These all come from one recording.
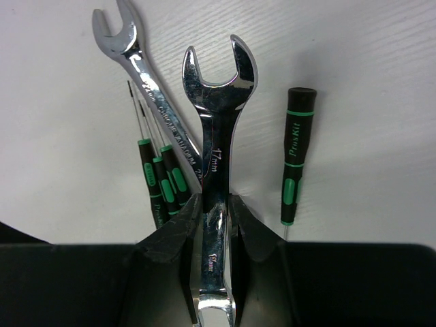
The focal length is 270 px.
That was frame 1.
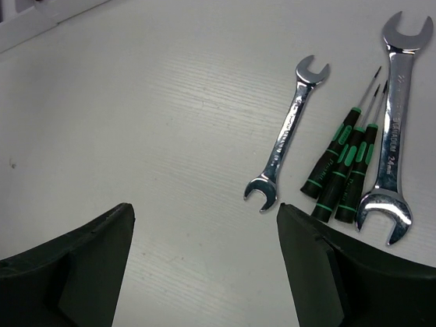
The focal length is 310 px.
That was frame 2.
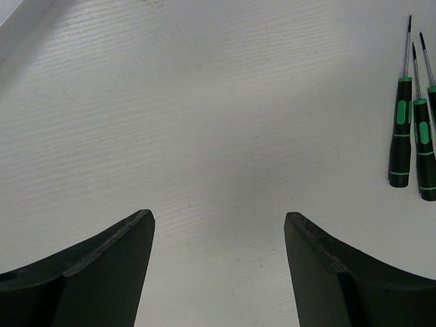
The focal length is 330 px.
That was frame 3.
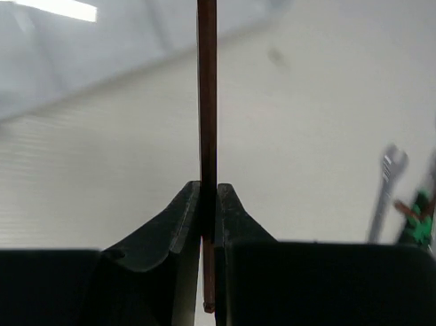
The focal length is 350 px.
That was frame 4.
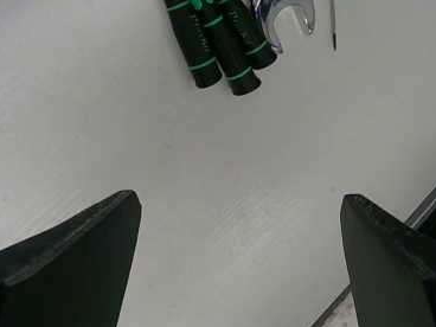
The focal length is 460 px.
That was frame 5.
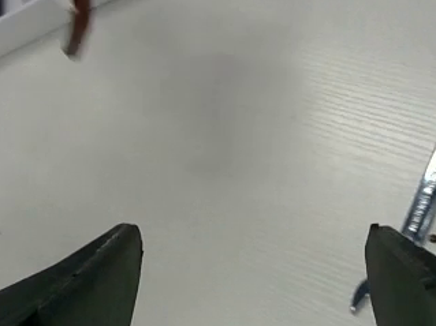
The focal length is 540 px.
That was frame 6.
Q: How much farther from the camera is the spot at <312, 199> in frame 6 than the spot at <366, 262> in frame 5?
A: 0.238 metres.
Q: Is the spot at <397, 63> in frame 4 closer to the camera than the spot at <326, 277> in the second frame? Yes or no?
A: No.
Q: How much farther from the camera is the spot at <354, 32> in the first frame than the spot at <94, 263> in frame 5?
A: 0.032 metres.
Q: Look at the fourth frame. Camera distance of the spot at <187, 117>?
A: 0.280 metres.
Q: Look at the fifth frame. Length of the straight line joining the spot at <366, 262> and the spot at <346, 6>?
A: 0.250 metres.
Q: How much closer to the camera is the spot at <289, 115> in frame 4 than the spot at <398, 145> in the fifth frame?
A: 0.070 metres.
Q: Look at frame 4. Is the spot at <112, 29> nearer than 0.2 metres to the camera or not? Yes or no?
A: No.
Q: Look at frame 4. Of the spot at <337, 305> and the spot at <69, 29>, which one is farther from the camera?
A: The spot at <69, 29>.
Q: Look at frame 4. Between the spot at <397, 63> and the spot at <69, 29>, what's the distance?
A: 0.308 metres.
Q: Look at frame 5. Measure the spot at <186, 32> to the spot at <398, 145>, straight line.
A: 0.222 metres.
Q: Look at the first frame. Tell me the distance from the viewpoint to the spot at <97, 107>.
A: 0.241 metres.
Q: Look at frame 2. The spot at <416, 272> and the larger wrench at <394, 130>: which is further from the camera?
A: The larger wrench at <394, 130>.
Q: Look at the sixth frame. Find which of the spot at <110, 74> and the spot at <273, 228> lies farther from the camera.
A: The spot at <110, 74>.
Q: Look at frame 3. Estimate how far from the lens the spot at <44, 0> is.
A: 0.215 metres.
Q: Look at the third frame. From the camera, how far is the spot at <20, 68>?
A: 0.229 metres.
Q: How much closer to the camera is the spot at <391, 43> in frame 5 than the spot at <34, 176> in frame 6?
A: 0.148 metres.
